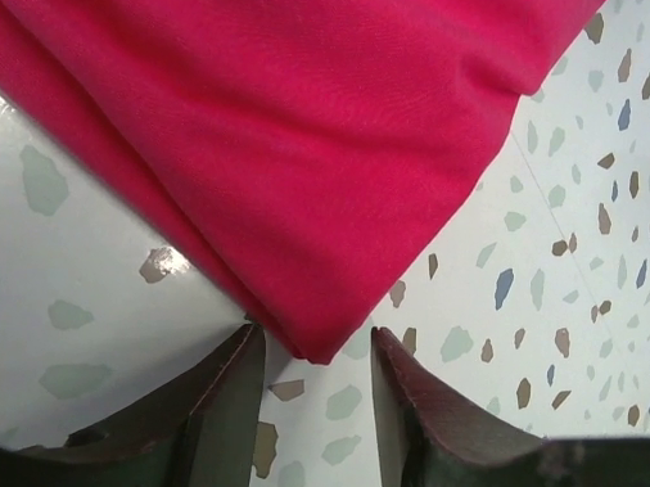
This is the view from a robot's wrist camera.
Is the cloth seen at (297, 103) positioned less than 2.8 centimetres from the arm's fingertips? no
